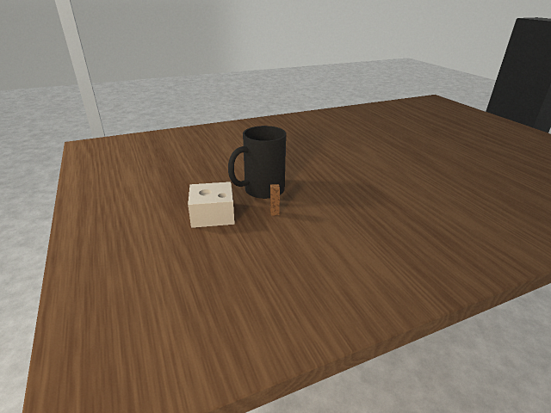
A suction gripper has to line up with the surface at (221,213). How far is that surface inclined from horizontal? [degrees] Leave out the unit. 90
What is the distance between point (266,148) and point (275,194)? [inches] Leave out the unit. 3.0
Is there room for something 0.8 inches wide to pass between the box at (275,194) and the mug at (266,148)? Yes.
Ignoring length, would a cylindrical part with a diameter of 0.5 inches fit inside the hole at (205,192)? Yes.
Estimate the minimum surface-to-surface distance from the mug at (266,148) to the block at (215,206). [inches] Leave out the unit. 0.3
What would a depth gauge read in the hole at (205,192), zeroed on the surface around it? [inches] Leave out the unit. 0.2
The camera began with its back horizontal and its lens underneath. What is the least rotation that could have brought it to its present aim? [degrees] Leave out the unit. 58
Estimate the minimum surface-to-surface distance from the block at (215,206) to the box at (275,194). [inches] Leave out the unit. 2.4
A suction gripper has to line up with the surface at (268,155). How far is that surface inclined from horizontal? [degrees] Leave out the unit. 90
